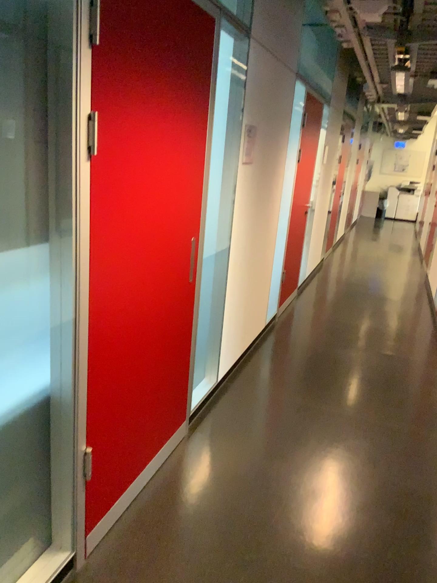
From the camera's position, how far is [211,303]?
2.92 meters

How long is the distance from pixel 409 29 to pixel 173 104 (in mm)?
1679

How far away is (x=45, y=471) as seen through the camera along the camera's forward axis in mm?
1698

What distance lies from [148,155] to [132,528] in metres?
1.53

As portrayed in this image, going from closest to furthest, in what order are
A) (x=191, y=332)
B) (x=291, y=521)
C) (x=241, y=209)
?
(x=291, y=521) < (x=191, y=332) < (x=241, y=209)

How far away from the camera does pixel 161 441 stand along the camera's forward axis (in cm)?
244

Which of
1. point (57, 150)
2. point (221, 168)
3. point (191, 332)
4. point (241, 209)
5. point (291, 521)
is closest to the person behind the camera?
point (57, 150)

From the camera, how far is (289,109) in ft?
12.5

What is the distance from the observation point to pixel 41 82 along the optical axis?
4.41ft

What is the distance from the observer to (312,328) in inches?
183

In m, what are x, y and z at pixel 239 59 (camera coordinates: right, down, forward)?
(0.12, -1.24, 2.65)

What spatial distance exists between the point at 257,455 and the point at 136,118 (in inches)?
71.6

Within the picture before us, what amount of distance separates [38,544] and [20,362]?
0.80 meters

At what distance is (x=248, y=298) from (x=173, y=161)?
1.70 metres

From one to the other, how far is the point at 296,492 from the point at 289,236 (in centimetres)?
279

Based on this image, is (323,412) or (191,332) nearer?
(191,332)

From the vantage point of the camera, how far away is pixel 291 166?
13.9 feet

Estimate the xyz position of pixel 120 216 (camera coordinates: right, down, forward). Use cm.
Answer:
(-34, -24, 170)

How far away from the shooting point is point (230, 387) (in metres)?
3.32

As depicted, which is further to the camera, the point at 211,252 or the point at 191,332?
the point at 211,252

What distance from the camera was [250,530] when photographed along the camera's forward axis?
6.77 feet

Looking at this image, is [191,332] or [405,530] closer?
[405,530]

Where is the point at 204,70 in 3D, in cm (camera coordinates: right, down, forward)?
(-6, -96, 218)
